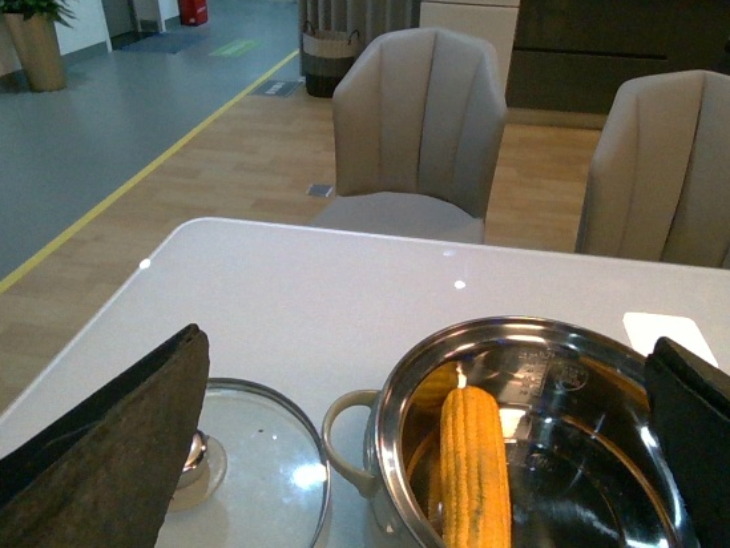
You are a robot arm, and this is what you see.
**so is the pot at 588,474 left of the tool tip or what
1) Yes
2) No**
2

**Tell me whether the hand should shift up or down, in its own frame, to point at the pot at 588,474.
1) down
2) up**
1

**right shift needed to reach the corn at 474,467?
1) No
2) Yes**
2

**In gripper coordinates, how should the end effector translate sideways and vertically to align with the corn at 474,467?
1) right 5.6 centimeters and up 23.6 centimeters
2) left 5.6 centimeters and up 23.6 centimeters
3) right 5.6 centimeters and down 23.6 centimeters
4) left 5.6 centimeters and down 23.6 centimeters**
3

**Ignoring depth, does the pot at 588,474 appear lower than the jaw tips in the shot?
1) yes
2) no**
1

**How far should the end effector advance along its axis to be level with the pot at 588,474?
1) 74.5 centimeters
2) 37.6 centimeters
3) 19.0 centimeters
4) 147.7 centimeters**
3

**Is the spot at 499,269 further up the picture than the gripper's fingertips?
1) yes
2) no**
1

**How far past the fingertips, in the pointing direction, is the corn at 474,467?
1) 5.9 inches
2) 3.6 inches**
1

